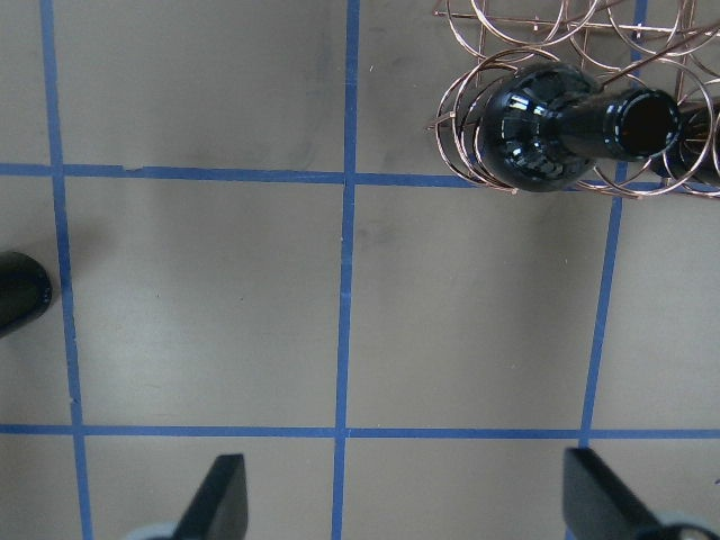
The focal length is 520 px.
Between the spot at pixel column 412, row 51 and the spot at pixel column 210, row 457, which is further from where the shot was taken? The spot at pixel column 210, row 457
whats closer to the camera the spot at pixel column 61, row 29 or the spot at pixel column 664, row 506 The spot at pixel column 61, row 29
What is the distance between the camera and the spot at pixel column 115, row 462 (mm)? ~491mm
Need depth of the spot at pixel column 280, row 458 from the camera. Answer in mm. ~497mm
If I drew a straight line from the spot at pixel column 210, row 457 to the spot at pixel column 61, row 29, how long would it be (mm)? ~391mm
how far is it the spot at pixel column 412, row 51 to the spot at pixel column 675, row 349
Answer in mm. ~366mm
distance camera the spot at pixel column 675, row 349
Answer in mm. ~491mm
